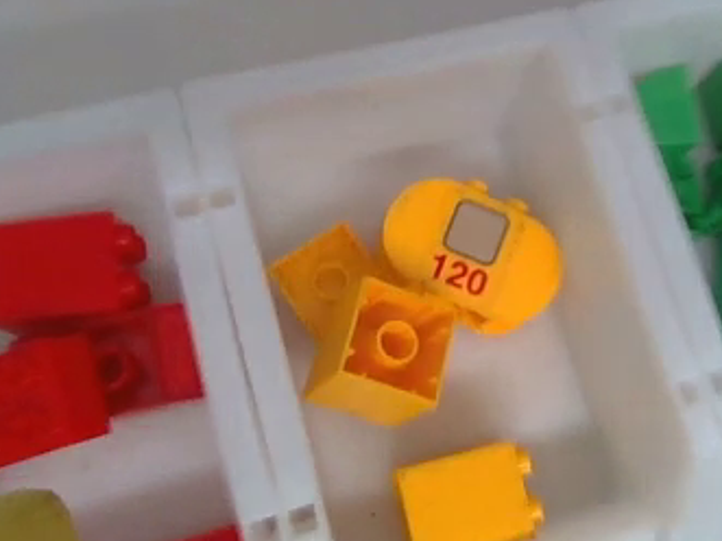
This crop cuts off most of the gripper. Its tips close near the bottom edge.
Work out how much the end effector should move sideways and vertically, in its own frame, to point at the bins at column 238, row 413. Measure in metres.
0.067 metres to the left, 0.069 metres down
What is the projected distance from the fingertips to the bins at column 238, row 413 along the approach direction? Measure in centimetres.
10.7 centimetres
